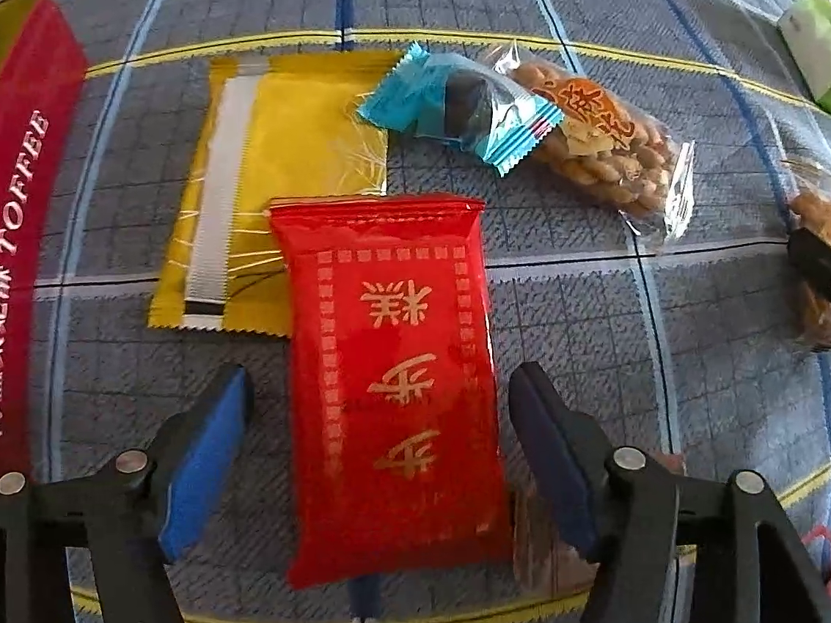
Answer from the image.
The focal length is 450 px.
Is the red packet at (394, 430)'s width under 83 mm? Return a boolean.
True
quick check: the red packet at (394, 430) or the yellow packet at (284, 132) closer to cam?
The red packet
